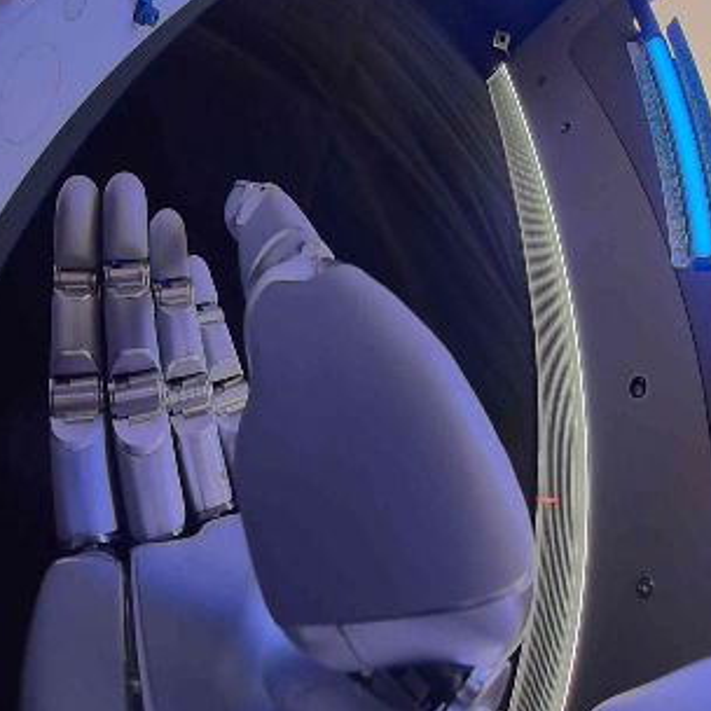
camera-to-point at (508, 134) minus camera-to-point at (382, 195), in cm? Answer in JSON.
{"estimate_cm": 132.9}
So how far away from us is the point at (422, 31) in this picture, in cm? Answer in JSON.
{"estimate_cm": 193.0}
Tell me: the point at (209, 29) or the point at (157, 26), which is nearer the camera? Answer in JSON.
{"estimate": "point at (157, 26)"}
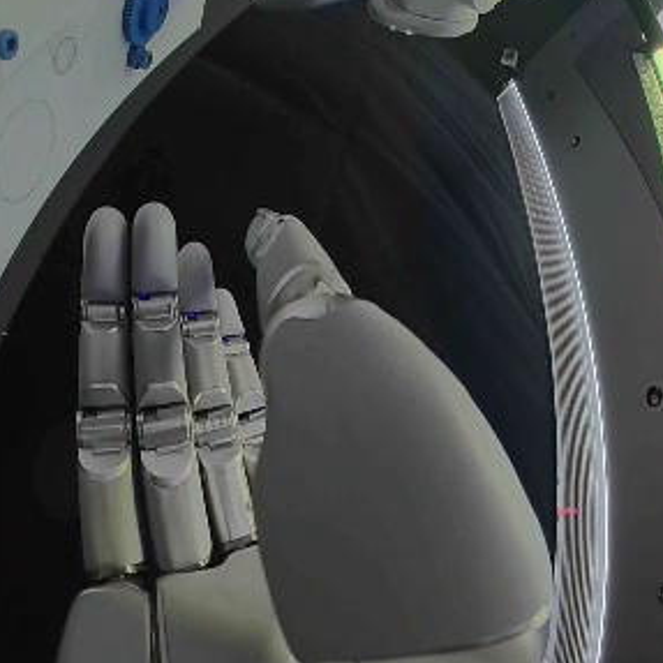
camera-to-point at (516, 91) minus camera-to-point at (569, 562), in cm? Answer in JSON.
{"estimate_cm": 164.0}
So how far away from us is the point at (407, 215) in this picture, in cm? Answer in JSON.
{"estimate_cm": 96.0}
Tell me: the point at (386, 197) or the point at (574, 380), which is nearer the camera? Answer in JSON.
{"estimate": "point at (386, 197)"}
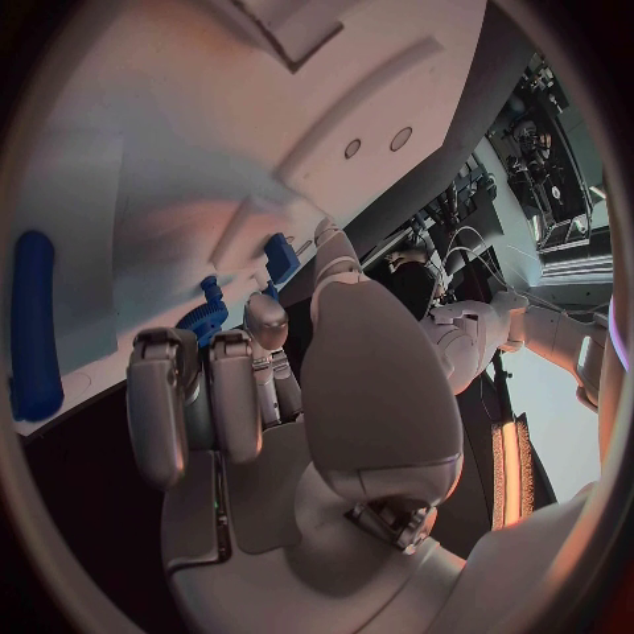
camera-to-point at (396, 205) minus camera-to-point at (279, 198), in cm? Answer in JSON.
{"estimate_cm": 18.0}
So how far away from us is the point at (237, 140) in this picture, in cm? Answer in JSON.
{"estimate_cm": 5.3}
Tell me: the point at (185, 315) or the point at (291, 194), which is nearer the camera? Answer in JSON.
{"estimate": "point at (291, 194)"}
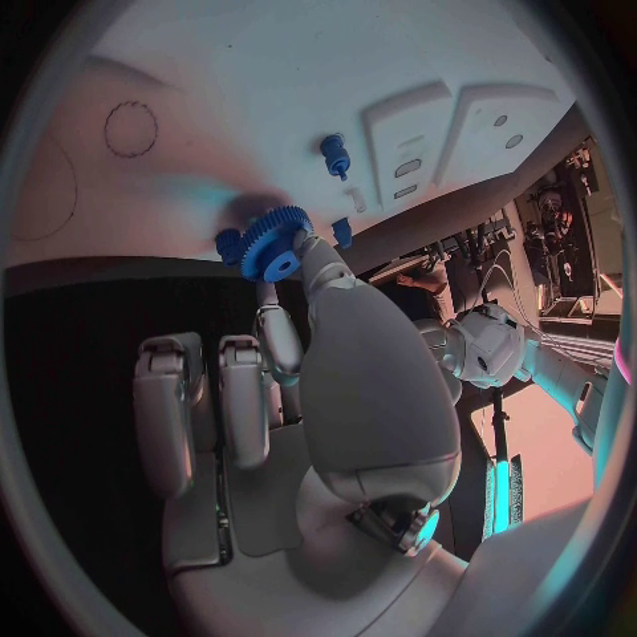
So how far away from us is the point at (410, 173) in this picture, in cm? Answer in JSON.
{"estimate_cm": 11.4}
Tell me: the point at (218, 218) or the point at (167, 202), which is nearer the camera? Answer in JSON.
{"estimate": "point at (167, 202)"}
